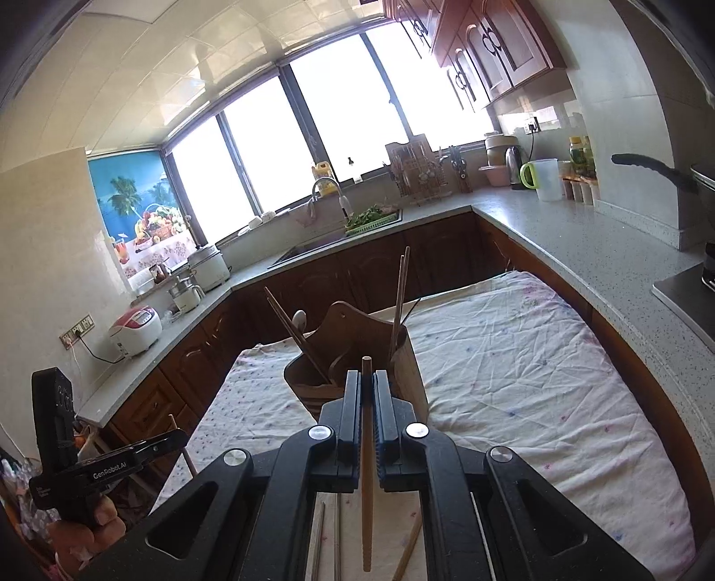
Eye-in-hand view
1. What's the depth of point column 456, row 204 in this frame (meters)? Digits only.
1.267
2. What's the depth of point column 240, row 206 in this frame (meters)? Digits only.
2.059
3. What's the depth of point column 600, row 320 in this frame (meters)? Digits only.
0.338
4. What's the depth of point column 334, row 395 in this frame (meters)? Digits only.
0.309
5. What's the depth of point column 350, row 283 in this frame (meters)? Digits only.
1.441
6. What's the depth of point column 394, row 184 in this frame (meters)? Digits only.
1.642
